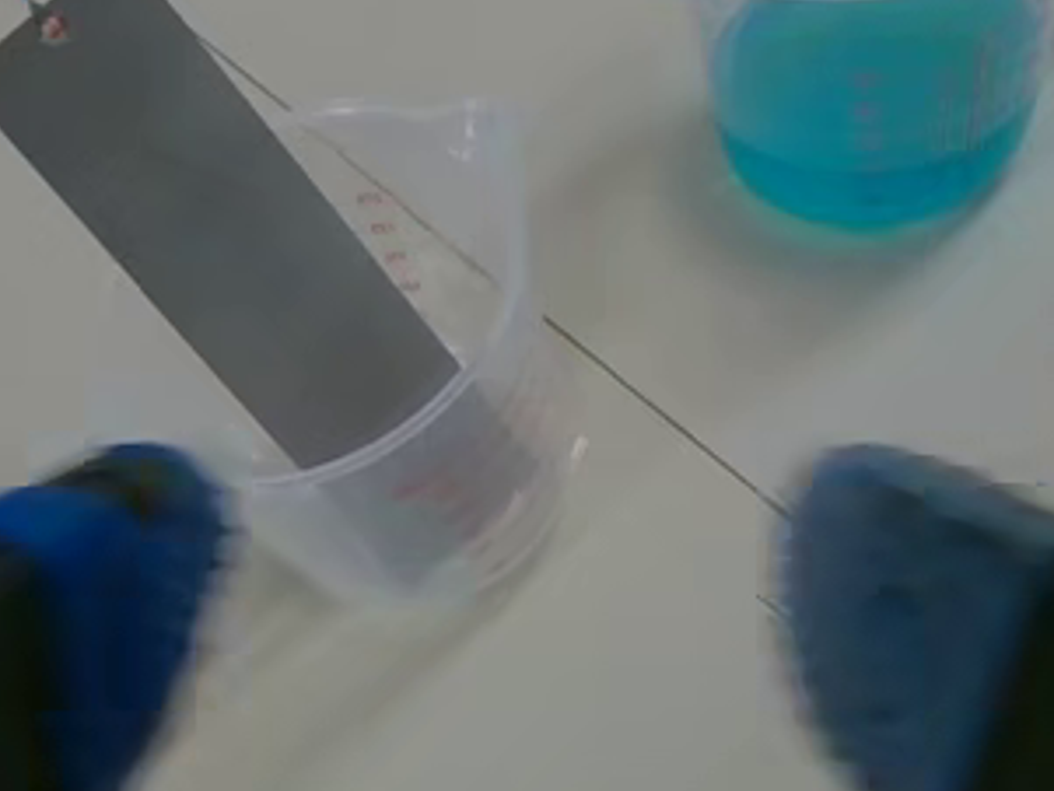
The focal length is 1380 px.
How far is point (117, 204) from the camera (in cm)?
30.3
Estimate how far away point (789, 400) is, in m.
0.334
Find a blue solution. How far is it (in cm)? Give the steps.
Position in the image: (866, 113)
Opposite edges: (718, 126), (1034, 87)
Size in pixels = sqrt((1034 - 718)^2 + (126 - 87)^2) = 318 px
Real size: about 7.3 cm
Distance from the camera = focal length * real size / size in pixels = 1380 * 7.3 / 318 = 31.7 cm
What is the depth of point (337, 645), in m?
0.338
